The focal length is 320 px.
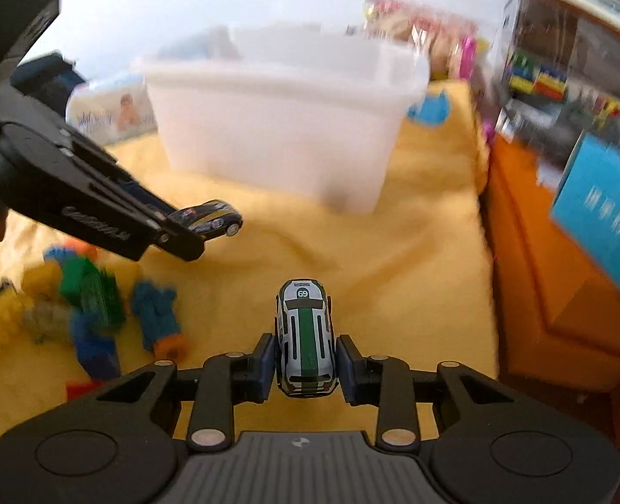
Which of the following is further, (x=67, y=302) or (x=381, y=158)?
(x=381, y=158)

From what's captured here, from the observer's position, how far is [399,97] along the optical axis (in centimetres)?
19.7

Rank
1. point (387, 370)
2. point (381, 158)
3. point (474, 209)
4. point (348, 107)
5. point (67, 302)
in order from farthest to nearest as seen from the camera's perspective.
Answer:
point (474, 209) > point (381, 158) > point (348, 107) > point (67, 302) > point (387, 370)

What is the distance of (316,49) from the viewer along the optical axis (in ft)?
1.09

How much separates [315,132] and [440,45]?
34.8 cm

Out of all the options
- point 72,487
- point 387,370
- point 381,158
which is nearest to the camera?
point 72,487

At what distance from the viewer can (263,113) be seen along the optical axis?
0.815 ft

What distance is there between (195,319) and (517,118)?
0.35m

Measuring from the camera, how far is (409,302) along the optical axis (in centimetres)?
21.6

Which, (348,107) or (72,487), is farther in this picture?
(348,107)

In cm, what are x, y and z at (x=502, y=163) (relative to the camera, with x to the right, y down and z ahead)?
(23.3, -11.0, 33.6)

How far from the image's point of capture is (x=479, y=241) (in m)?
0.28

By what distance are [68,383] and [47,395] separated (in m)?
0.02

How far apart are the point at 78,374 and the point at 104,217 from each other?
4.74 inches

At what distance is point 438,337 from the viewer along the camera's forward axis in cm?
19.5

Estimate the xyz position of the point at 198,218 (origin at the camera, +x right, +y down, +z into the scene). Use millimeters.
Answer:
(-72, -22, 202)

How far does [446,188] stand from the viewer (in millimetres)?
330

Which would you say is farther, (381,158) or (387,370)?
(381,158)

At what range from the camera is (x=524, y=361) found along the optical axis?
187mm

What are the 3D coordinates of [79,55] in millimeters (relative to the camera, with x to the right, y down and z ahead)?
(-802, -705, 766)

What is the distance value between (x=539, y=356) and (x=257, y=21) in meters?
0.81

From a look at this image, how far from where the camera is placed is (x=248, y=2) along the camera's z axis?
0.59 meters

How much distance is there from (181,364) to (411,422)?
0.15m
